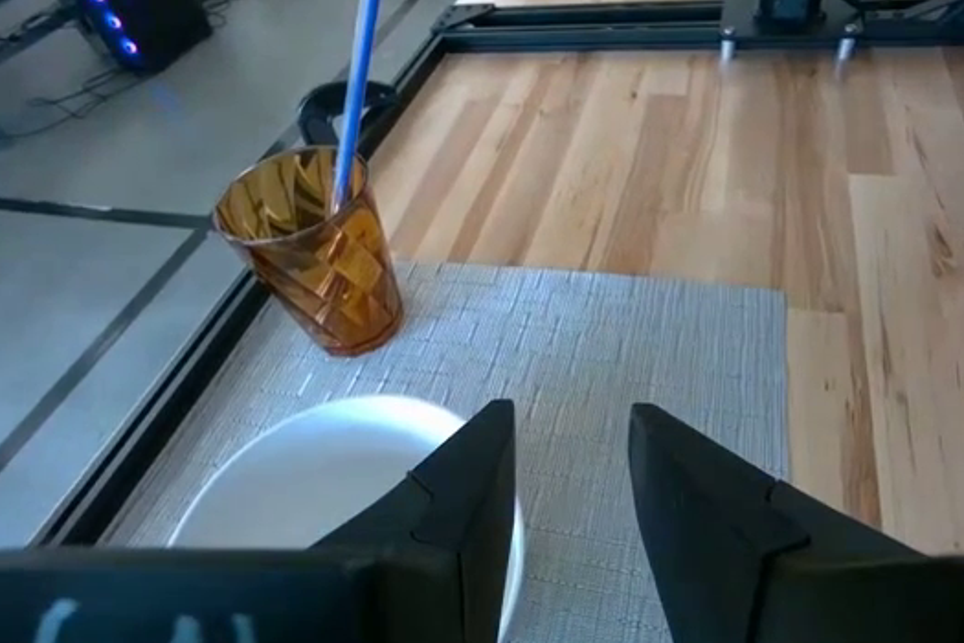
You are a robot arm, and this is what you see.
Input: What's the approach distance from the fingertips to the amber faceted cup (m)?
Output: 0.226 metres.
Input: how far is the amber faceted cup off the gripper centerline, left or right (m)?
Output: 0.129 metres to the left.
